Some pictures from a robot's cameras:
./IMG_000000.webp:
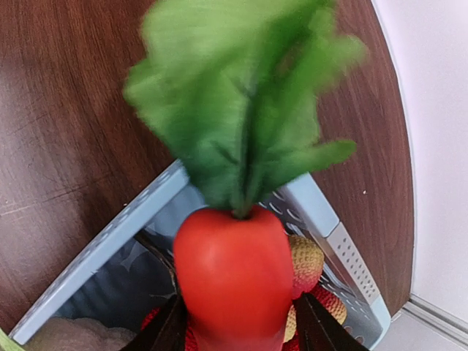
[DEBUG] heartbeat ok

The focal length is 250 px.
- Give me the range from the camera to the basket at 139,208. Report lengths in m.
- 0.073 m
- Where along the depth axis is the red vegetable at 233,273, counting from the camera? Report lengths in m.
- 0.067 m
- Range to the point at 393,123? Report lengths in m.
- 0.233 m
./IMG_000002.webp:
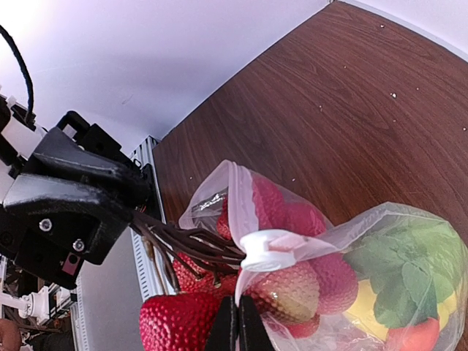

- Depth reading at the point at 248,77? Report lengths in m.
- 0.593 m
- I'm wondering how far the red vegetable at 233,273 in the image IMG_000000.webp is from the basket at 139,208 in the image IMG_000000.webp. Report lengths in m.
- 0.035 m
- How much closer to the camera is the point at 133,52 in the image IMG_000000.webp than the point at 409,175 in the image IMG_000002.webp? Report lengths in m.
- 0.165 m
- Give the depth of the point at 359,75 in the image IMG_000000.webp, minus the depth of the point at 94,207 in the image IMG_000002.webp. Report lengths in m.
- 0.134 m
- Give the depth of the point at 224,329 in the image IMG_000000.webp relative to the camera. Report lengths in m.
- 0.073 m
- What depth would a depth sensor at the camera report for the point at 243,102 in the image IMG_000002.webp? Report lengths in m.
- 0.561 m
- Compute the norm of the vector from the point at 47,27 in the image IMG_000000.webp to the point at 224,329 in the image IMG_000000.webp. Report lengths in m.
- 0.195 m
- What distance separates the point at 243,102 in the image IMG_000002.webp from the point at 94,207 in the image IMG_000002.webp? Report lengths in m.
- 0.524 m
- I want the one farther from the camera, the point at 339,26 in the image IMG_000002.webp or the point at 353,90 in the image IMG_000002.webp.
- the point at 339,26 in the image IMG_000002.webp
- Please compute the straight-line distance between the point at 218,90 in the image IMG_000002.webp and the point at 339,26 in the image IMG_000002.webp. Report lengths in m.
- 0.355 m
